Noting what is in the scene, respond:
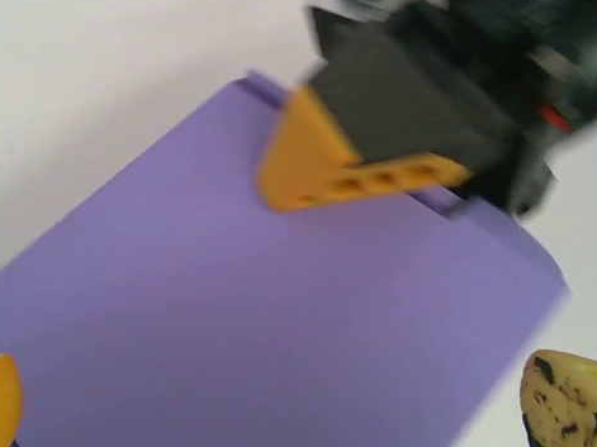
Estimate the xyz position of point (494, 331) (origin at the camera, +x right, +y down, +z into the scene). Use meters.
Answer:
(0.061, 0.033, 0.162)

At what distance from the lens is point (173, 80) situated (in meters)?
0.393

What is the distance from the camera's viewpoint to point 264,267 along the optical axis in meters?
0.170

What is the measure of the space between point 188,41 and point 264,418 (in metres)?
0.360

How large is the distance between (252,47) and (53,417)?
0.369 m

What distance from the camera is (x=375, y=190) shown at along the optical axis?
0.526ft

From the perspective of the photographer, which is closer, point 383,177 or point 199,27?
point 383,177

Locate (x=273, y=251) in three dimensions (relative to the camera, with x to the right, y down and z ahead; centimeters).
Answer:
(-0.9, 0.9, 17.2)

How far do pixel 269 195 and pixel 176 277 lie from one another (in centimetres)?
4.4

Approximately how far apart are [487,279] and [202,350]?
0.315 feet

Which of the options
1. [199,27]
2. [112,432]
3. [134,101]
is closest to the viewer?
[112,432]

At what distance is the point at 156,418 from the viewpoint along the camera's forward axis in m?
0.149

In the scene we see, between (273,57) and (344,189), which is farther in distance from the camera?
(273,57)

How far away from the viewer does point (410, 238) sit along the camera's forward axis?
0.578 feet

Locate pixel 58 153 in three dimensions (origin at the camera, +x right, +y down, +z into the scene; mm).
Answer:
(-163, -47, 326)

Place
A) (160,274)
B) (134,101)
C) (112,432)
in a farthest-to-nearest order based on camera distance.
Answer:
(134,101), (160,274), (112,432)

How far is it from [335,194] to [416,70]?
0.047 m

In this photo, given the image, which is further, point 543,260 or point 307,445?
point 543,260

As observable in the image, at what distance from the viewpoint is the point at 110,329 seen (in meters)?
0.159

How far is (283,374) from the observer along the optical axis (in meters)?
0.155

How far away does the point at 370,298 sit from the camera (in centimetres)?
16.6

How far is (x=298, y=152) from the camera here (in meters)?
0.165

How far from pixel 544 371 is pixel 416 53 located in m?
0.109
